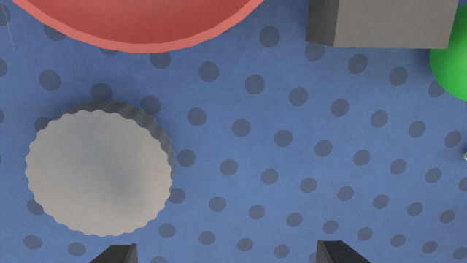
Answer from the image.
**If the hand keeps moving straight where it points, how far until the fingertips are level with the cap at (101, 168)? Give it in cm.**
I'd say 2.5 centimeters.

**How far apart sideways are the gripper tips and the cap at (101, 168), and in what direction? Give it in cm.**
Looks like 5.2 centimeters left.

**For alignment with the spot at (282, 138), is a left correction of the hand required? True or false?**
False.

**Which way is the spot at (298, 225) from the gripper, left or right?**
Right, I think.

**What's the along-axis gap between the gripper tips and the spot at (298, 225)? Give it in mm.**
53 millimeters in the pointing direction.

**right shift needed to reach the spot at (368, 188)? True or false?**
True.

